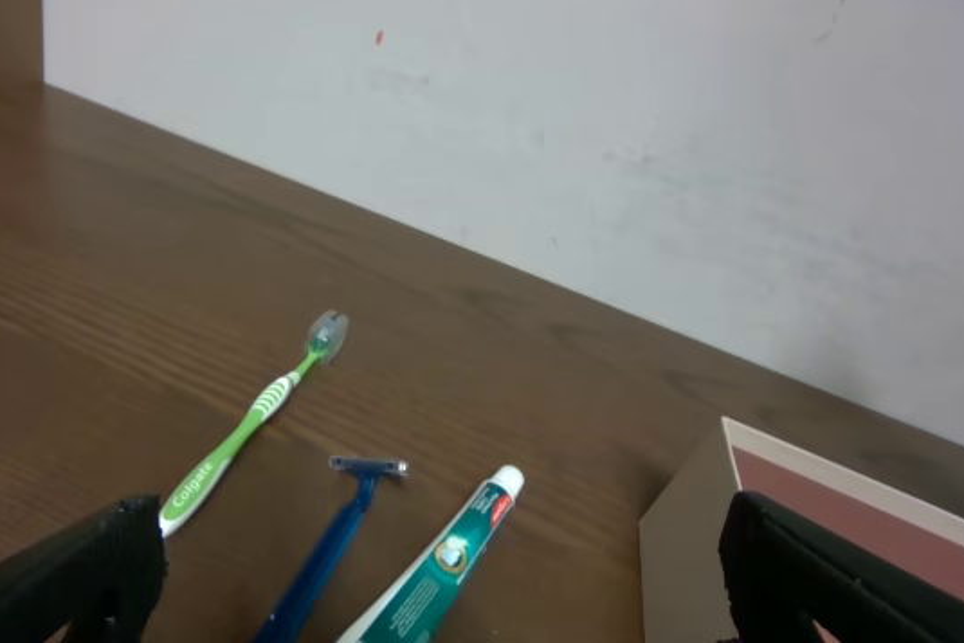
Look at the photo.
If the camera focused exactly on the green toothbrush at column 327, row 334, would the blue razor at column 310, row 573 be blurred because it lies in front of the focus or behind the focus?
in front of the focus

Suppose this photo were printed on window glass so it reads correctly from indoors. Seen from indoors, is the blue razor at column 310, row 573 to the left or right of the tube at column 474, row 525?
left

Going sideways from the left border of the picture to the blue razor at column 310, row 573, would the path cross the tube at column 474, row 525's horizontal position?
no

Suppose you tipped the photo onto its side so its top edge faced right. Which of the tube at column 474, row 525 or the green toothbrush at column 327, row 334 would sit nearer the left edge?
the tube

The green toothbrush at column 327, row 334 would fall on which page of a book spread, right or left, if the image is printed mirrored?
right

